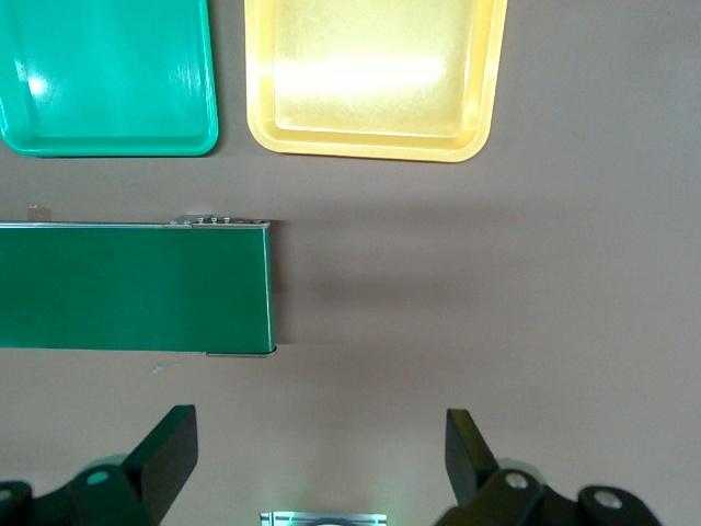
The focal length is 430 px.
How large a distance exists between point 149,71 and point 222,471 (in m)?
0.56

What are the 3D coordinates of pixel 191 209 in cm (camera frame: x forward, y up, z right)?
(52.2, 6.8, -20.0)

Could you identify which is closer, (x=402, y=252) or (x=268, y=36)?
(x=268, y=36)

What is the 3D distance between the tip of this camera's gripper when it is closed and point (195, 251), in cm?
35.1

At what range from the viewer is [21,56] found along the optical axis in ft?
1.56

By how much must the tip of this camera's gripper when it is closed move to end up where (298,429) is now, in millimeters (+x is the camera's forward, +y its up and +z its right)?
(449, -178, -69)

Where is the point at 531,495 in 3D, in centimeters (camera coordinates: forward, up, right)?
(9.8, -5.4, 4.2)

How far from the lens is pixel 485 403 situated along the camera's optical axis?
0.59 meters

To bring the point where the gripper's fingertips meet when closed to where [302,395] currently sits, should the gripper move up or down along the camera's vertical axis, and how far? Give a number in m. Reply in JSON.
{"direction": "down", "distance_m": 0.123}

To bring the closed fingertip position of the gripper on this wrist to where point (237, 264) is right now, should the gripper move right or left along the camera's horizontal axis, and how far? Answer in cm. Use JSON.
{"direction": "left", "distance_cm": 11.8}

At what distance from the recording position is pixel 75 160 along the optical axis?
509 millimetres

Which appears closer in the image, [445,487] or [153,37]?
[153,37]

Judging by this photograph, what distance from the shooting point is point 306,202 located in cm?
51.4

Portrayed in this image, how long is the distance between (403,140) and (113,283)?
367mm

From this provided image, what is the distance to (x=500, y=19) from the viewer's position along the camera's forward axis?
42.6 centimetres

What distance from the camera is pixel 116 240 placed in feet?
1.52

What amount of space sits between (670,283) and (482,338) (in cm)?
24.2

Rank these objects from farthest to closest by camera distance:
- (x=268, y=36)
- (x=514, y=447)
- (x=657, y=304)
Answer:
(x=514, y=447) > (x=657, y=304) > (x=268, y=36)

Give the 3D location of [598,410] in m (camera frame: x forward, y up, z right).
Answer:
(0.586, -0.203, 0.342)

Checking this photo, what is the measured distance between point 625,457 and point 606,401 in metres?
0.10

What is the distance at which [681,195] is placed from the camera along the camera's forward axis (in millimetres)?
496

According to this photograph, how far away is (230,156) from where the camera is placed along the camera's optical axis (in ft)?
1.65

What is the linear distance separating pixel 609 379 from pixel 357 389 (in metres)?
0.34

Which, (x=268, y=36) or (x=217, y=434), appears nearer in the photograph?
(x=268, y=36)

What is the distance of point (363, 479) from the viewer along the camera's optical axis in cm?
63.5

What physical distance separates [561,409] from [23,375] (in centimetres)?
76.4

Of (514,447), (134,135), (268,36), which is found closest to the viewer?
(268,36)
